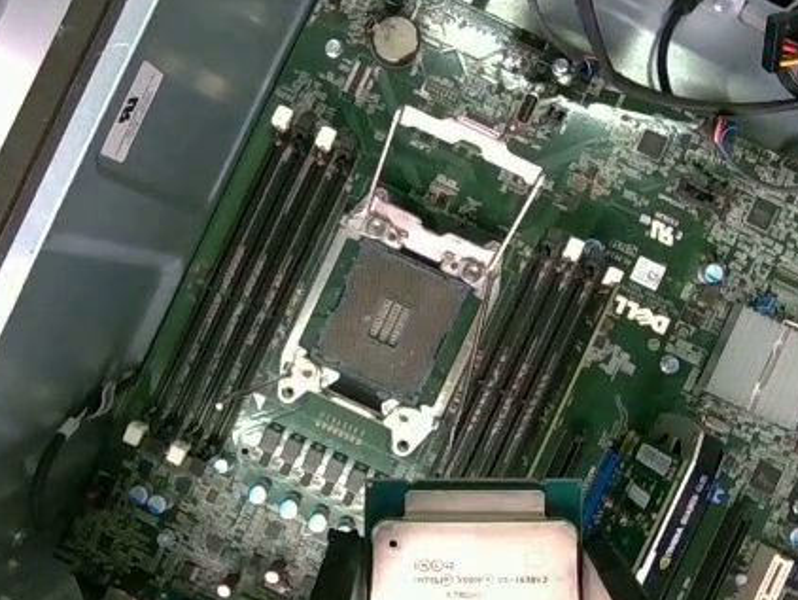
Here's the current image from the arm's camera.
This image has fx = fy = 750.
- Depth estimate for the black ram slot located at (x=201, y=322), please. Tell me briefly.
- 33.0 cm, roughly.
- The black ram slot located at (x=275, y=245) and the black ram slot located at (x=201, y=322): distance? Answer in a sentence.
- They're about 4.7 cm apart.
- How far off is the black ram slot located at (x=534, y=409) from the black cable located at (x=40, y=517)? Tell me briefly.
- ~20.1 cm
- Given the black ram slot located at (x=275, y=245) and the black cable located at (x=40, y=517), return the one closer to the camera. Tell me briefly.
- Should be the black cable.
